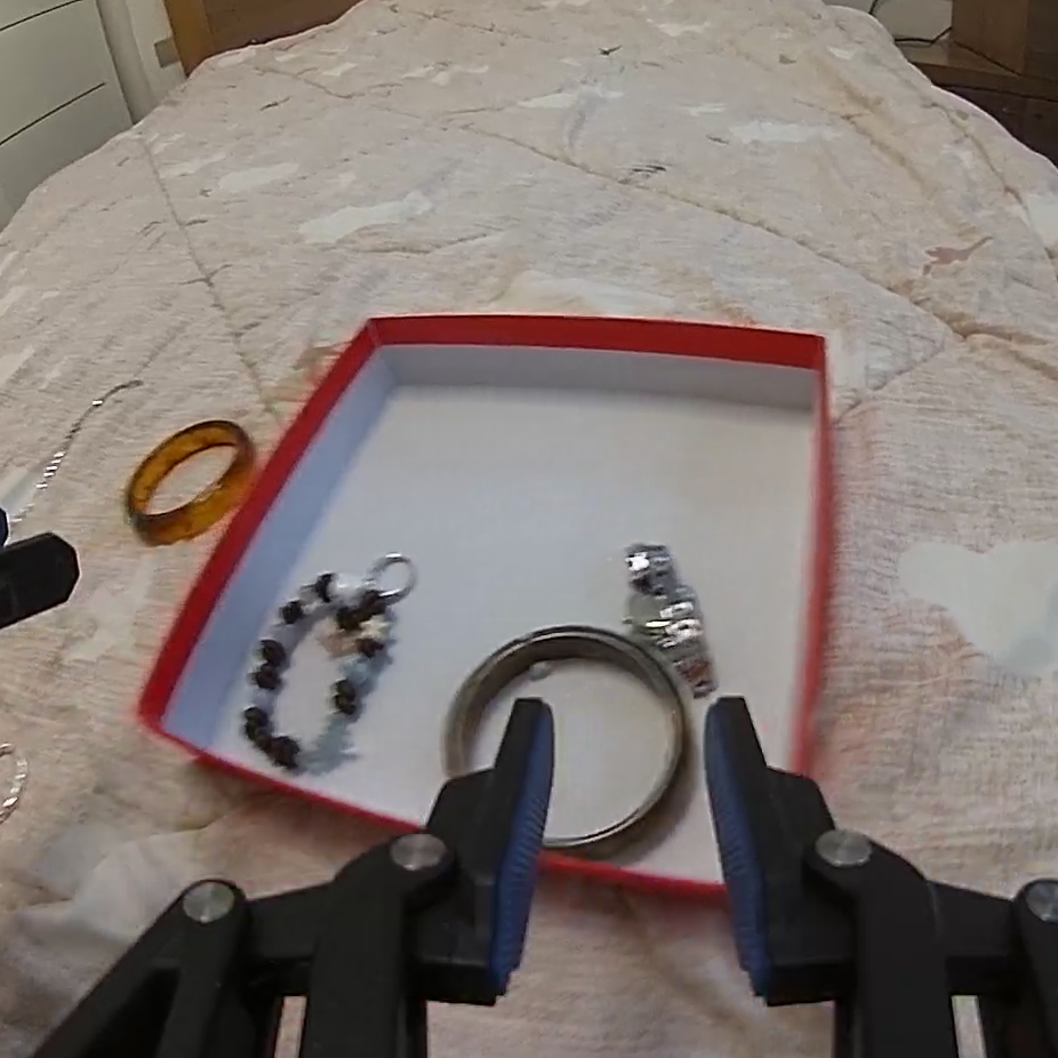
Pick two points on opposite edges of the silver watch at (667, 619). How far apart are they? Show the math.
True size ≈ 2.4 cm
Edges: (628, 628), (701, 612)
Size in pixels = √((701 - 628)² + (628 - 612)²) = 75 px
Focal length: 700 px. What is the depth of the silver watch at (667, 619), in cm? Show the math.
Distance = focal length × true size / size in pixels = 700 × 2.4 / 75 = 22.4 cm
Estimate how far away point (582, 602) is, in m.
0.240
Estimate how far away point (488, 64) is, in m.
0.805
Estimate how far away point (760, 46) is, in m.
0.751
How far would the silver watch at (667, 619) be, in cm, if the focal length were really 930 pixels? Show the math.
Distance = focal length × true size / size in pixels = 930 × 2.4 / 75 = 29.8 cm
